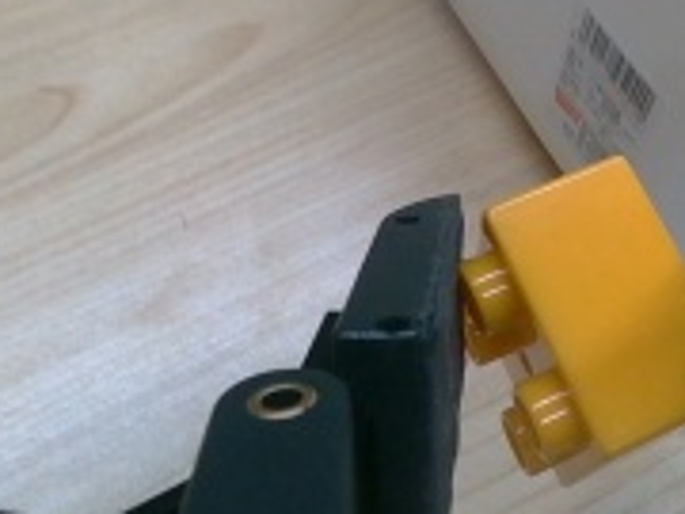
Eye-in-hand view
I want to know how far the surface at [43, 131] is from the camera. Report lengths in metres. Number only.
0.216
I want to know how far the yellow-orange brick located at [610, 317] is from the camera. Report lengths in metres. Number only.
0.088
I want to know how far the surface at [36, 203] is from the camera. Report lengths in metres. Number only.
0.208
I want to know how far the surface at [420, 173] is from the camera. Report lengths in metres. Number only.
0.214
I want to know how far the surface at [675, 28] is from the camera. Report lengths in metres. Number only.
0.134
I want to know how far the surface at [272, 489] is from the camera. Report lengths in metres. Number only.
0.063
